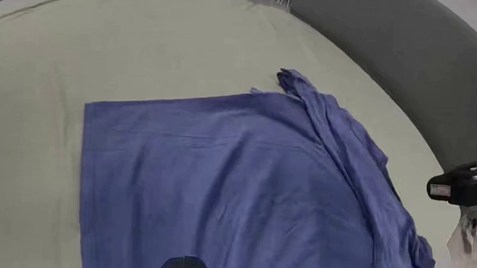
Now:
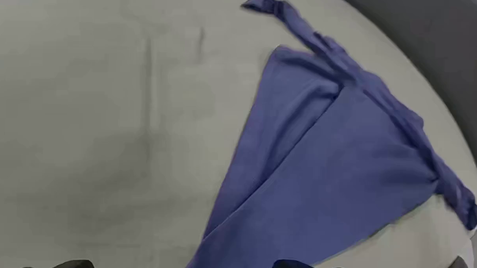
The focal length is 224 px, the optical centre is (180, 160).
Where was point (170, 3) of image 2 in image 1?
[95, 64]
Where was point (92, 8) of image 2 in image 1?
[19, 78]
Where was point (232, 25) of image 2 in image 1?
[155, 86]
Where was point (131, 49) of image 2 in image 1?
[44, 138]
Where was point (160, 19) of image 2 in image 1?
[79, 89]
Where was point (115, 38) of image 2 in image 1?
[32, 123]
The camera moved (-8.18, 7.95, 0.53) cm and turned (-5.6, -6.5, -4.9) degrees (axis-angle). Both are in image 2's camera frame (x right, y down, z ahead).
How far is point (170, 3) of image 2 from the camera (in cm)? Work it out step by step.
Match in image 1: (95, 64)
Lens distortion: too large to triangulate
Depth by eye ≈ 37.6 cm
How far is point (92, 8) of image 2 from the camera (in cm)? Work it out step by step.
Match in image 1: (19, 78)
Lens distortion: too large to triangulate
Depth by eye ≈ 34.4 cm
